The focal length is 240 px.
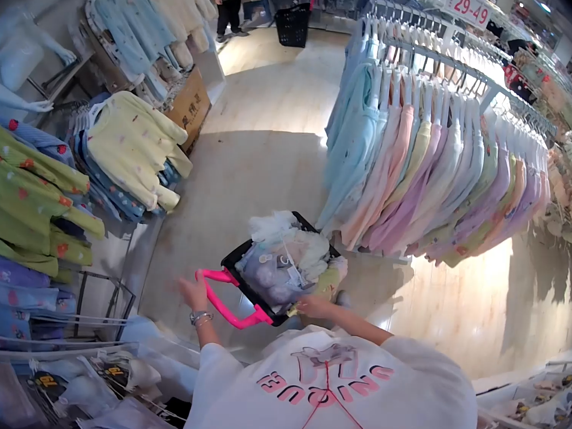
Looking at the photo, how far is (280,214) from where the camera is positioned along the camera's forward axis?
1.13 meters

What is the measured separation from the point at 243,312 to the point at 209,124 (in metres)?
1.60

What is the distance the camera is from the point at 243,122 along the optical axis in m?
1.94

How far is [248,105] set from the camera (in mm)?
2032

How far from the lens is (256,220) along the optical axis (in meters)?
1.10

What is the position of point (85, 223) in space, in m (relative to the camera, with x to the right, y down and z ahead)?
(-0.881, 0.028, 0.752)

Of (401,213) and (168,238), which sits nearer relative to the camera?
(401,213)

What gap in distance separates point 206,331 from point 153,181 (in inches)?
44.09

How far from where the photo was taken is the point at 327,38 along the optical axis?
2.28 m

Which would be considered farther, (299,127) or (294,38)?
(294,38)

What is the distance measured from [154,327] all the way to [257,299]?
775 mm

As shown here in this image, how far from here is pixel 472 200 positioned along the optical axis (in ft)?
1.94

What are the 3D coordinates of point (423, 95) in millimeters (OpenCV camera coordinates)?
(382, -331, 505)

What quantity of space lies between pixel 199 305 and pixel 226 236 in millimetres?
1038

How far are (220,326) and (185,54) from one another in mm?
1958

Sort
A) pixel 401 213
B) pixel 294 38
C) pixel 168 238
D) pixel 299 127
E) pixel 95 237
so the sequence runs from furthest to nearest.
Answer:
pixel 294 38
pixel 299 127
pixel 168 238
pixel 95 237
pixel 401 213

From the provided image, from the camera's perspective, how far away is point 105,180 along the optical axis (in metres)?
0.96

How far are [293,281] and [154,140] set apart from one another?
1137 millimetres

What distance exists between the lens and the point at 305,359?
1.155ft

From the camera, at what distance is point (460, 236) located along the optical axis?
2.335 feet

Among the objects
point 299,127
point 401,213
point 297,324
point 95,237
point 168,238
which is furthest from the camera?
point 299,127

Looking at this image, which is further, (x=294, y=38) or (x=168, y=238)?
(x=294, y=38)

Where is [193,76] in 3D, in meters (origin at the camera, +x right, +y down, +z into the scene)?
(-0.702, -1.084, 1.488)
